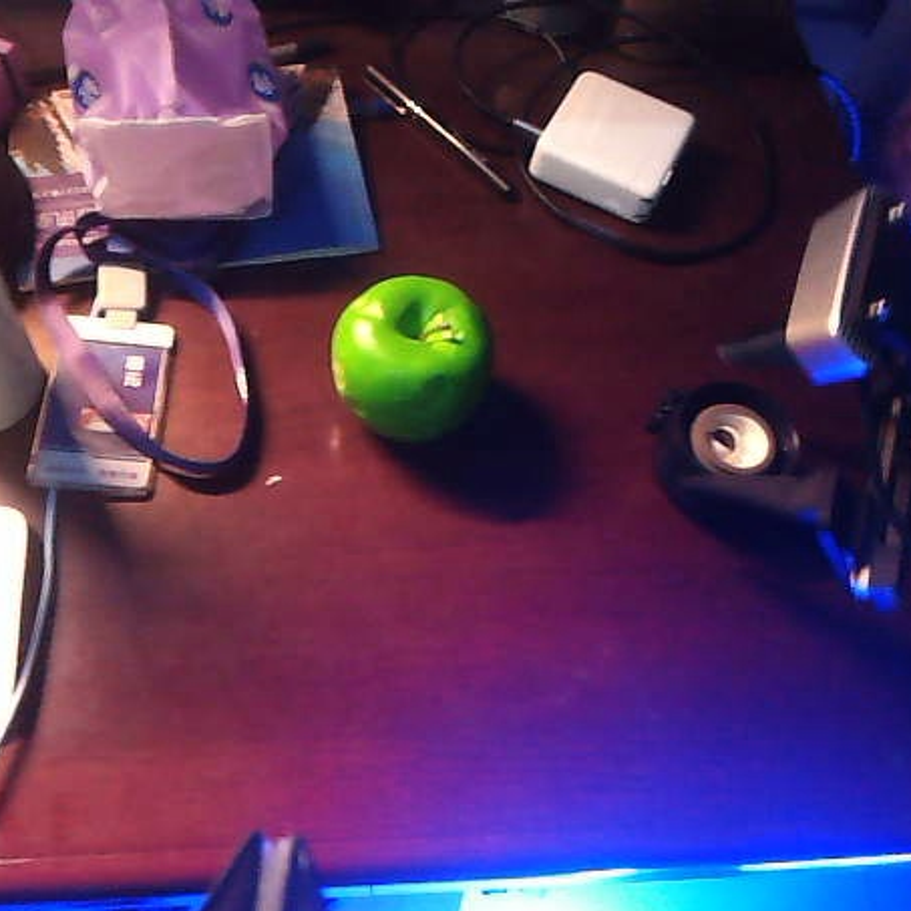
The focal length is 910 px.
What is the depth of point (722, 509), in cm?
47.7
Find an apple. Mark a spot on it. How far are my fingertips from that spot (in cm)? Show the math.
Where the fingertips would meet: at (273, 850), depth ~ 9.5 cm
Apple: at (411, 340), depth ~ 43.3 cm
Ahead = object depth - fingertip depth = 43.3 - 9.5 = 33.8 cm
Right of the fingertips ~ 3.2 cm
Down from the fingertips ~ -10.6 cm
Total distance = sqrt(ahead**2 + right**2 + down**2) = sqrt(33.8**2 + 3.2**2 + (-10.6)**2) = 35.6 cm
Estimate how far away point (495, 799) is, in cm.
40.4
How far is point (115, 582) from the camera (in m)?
0.440
